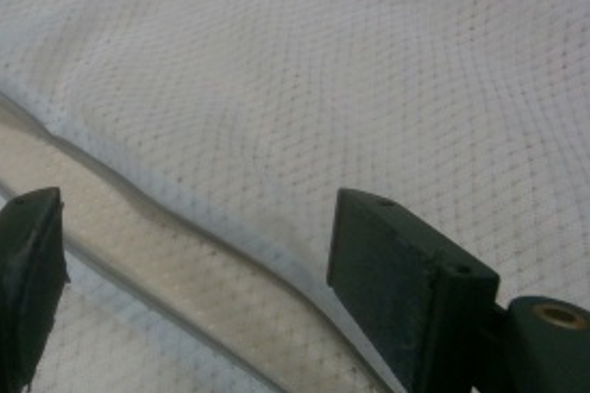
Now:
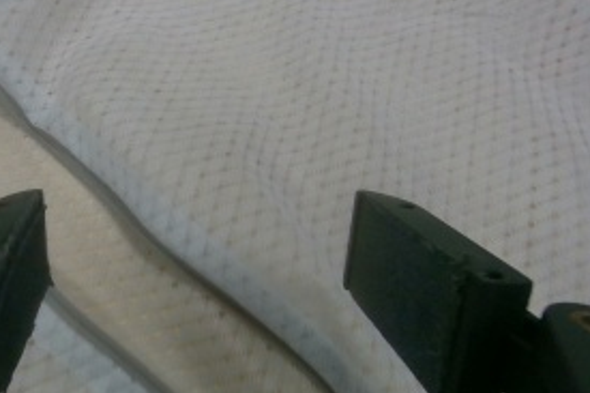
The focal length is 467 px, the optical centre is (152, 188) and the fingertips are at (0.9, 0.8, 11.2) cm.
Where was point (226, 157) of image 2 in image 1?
[202, 135]
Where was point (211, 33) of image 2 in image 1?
[185, 47]
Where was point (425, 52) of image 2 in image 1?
[361, 37]
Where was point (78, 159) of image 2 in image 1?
[89, 155]
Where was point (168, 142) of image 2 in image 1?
[157, 129]
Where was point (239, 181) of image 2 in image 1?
[216, 153]
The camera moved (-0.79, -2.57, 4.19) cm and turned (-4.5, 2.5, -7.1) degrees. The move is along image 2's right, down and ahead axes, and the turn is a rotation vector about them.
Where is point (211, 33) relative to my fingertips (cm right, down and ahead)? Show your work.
Same point in image 1: (185, 47)
Lens distortion: small
With the camera's turn undone = (185, 47) rotated by (4.5, -2.5, 7.1) degrees = (185, 11)
Parallax in x = 185 - 211 = -26 px
Pixels from centre = 185 - 152 = 33 px
Depth = (focal length * move right - pixels from centre * move ahead) / parallax = (467 * (-0.79) - 33 * 4.19) / (-26) = (-368.93 - 138.27) / (-26) = -507.2 / (-26) = 19.5 cm
Right of the camera = (x - centre x) * depth / focal length = (211 - 152) * 19.5 / 467 = 2.5 cm
Down from the camera = (y - centre y) * depth / focal length = (33 - 188) * 19.5 / 467 = -6.5 cm
Offset = (right, down, depth) - fingertips = (2.5, -6.5, 19.5) - (0.9, 0.8, 11.2) = (1.6, -7.3, 8.3) cm
Between the fingers? no
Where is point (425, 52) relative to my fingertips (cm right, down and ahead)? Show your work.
Same point in image 1: (361, 37)
Lens distortion: small
With the camera's turn undone = (361, 37) rotated by (4.5, -2.5, 7.1) degrees = (361, 25)
Parallax in x = 361 - 425 = -64 px
Pixels from centre = 361 - 152 = 209 px
Depth = (focal length * move right - pixels from centre * move ahead) / parallax = (467 * (-0.79) - 209 * 4.19) / (-64) = (-368.93 - 875.71) / (-64) = -1244.64 / (-64) = 19.4 cm
Right of the camera ~ 11.5 cm
Down from the camera ~ -5.7 cm
Offset = (right, down, depth) - fingertips = (11.5, -5.7, 19.4) - (0.9, 0.8, 11.2) = (10.6, -6.5, 8.2) cm
Between the fingers? no
